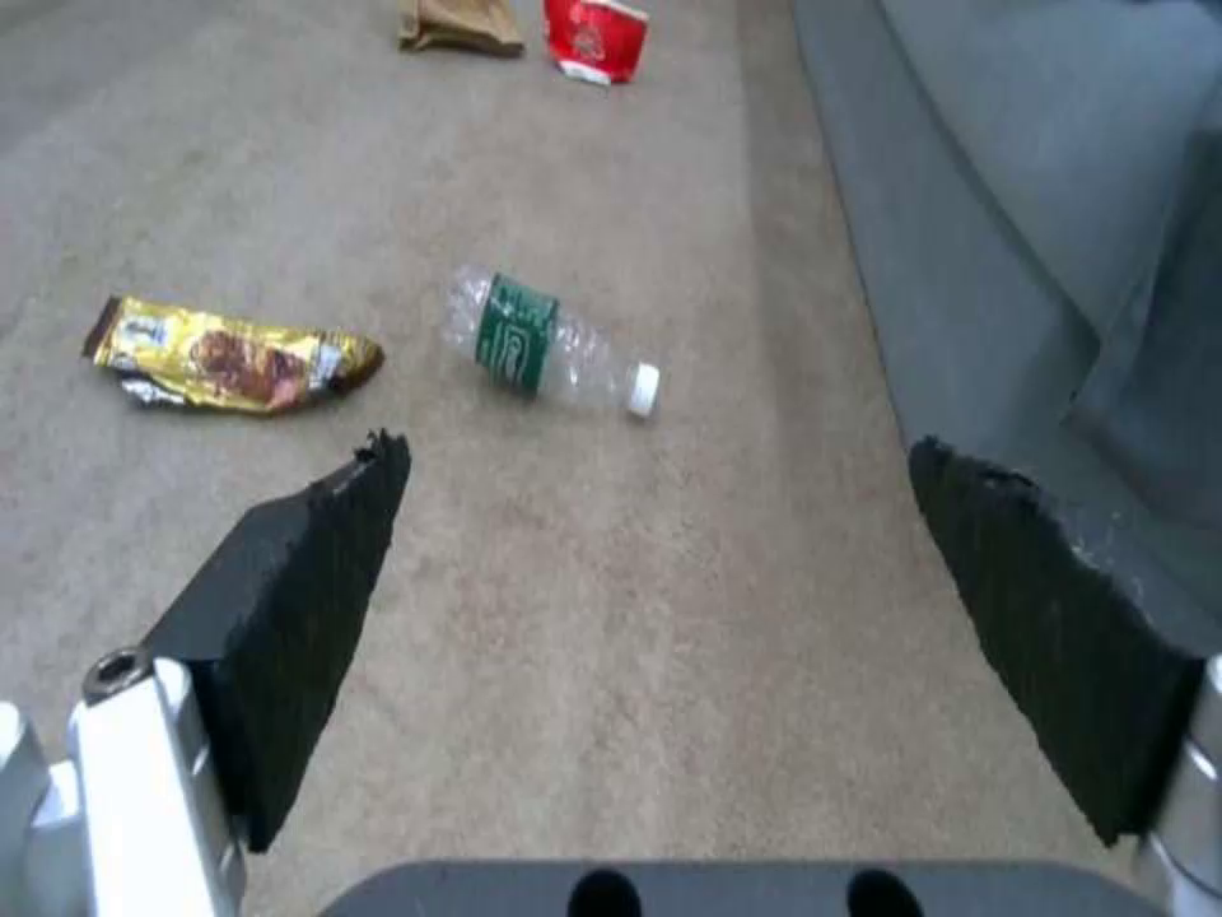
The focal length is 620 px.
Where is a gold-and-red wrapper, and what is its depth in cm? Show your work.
Pixel: (229, 362)
Edge pixels: (224, 410), (239, 318)
Size in pixels = √((239 − 224)² + (410 − 318)²) = 93 px
Physical size ≈ 7.1 cm
Depth = focal length × physical size ÷ size in pixels = 620 × 7.1 ÷ 93 = 47.3 cm
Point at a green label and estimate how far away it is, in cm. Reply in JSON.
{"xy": [542, 344], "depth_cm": 48.4}
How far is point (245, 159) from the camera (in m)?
0.678
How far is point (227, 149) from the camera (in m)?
0.687
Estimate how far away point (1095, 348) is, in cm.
35.0
